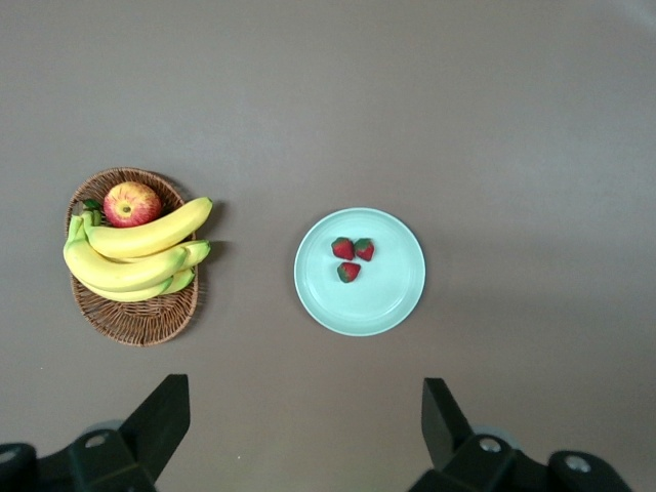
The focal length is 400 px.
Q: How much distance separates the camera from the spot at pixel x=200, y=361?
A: Depth: 26.3 in.
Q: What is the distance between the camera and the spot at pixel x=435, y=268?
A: Looks like 24.6 in.
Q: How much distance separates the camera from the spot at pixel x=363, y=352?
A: 25.6 in.
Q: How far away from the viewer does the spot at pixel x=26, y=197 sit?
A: That's 25.0 in.
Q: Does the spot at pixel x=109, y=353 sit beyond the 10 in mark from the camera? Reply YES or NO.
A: YES
